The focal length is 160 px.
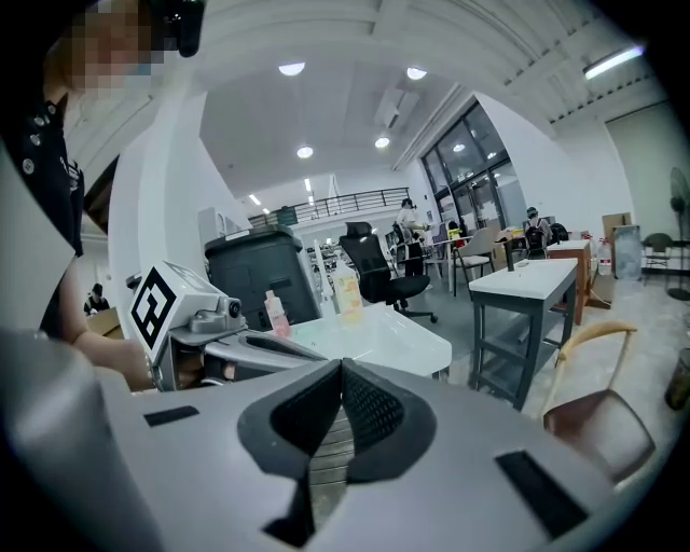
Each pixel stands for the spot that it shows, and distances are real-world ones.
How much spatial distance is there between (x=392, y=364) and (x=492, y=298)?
2.189 feet

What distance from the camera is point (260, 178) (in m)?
4.940

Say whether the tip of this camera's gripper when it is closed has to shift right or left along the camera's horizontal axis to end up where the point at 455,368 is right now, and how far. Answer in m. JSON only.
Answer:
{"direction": "right", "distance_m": 0.711}

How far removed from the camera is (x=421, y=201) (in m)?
5.747

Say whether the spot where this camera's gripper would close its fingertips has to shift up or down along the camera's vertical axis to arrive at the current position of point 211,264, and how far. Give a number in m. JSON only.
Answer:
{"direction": "up", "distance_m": 0.139}

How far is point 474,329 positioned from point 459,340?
316 mm

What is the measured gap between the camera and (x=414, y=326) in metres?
0.459

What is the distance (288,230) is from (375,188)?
20.807 ft

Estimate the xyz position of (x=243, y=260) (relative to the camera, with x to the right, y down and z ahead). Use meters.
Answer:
(-0.522, -0.105, 0.773)

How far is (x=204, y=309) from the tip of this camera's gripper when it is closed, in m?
0.120

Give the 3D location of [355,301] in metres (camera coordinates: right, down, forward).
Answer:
(0.048, 0.083, 0.643)

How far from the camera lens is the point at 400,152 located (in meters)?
5.171

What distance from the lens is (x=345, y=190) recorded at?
5848 millimetres

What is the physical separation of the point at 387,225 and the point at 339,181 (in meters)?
2.572

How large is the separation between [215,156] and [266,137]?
5.535 ft

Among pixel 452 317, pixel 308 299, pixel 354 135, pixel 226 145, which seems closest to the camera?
pixel 308 299

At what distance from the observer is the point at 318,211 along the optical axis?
5.819 meters

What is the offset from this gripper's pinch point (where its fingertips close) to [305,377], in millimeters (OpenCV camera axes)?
(-12, -3, -30)

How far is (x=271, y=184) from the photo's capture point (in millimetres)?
5395

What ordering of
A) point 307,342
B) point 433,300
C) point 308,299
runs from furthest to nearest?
1. point 433,300
2. point 308,299
3. point 307,342

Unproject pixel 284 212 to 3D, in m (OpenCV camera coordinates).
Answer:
(-2.221, -2.547, 5.694)

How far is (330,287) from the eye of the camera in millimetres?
643

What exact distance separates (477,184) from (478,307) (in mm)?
5199

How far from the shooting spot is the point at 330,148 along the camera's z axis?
4.522 m

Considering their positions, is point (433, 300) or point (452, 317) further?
point (433, 300)

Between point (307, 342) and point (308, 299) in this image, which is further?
point (308, 299)
